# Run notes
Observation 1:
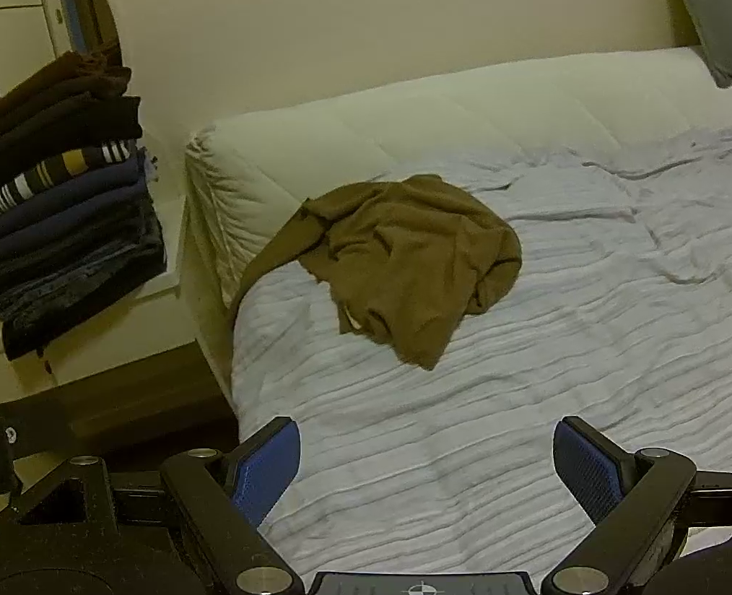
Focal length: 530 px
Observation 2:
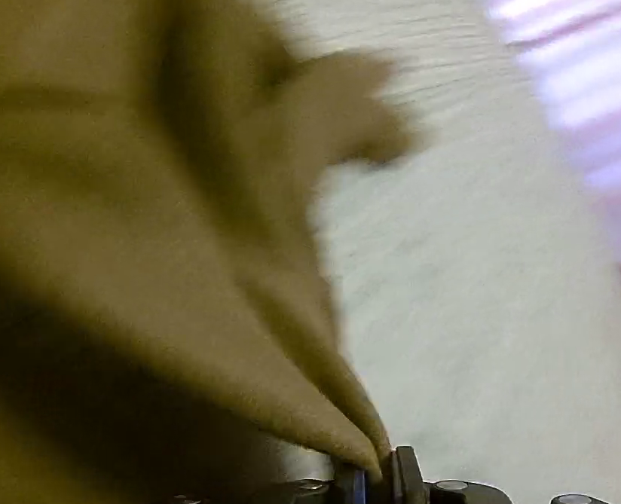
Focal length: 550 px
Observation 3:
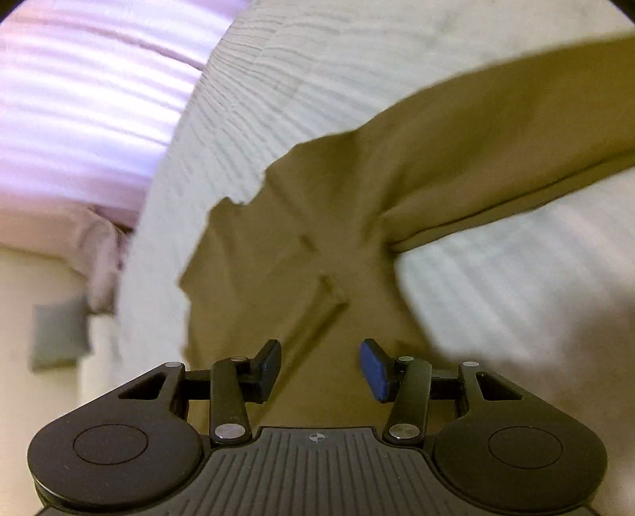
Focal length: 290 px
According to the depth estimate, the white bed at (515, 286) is 134mm from the camera.
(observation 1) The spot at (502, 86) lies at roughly 1017mm from the camera.
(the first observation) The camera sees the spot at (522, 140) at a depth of 1007mm.
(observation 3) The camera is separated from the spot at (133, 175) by 1421mm.
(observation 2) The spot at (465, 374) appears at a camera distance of 376mm.
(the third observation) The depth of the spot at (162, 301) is 613mm.
